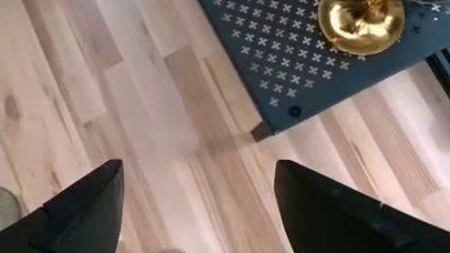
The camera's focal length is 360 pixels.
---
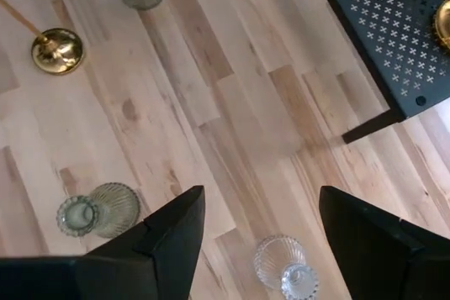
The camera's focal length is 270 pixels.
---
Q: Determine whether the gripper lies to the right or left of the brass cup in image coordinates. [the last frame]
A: Right
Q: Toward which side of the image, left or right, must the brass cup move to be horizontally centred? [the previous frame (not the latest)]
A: Left
